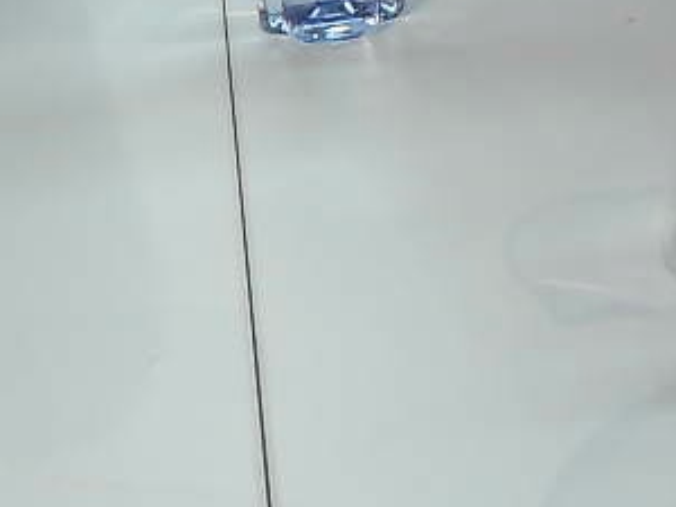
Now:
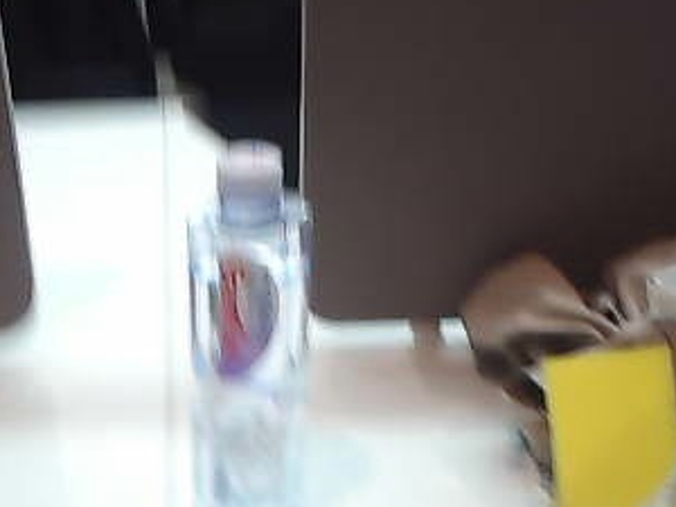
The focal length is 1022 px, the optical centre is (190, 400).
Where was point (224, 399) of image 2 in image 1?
out of view
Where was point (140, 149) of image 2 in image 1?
out of view
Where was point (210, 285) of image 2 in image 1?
out of view
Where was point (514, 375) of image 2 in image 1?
out of view
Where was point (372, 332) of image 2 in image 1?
out of view
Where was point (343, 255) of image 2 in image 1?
out of view
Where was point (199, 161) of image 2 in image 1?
out of view
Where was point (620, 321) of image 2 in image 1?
out of view
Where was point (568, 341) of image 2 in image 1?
out of view
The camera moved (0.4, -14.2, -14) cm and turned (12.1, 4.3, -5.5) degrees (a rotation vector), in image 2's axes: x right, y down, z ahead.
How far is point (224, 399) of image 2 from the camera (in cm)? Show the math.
In image 1: out of view, so can't triangulate
Depth ≈ 52.7 cm
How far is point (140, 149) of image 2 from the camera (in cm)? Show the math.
In image 1: out of view, so can't triangulate
Depth ≈ 124.2 cm
